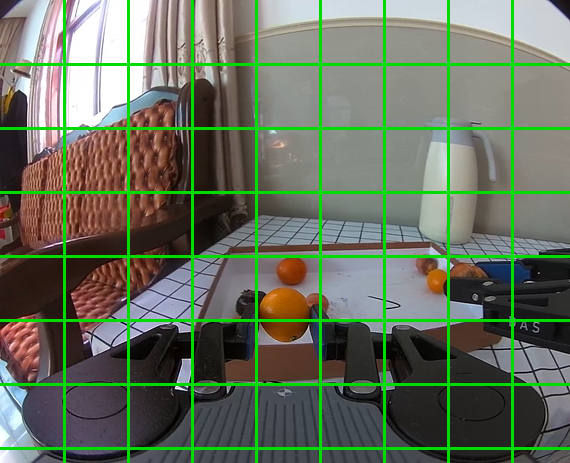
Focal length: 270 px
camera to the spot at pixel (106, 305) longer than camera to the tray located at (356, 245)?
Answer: yep
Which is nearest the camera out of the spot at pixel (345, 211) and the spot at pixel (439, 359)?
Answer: the spot at pixel (439, 359)
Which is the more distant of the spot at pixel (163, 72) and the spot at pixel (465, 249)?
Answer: the spot at pixel (163, 72)
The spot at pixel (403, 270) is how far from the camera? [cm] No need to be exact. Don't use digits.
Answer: forty centimetres
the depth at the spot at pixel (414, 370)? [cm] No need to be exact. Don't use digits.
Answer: six centimetres
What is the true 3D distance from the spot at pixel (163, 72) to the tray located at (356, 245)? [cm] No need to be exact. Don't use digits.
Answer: seventy-seven centimetres
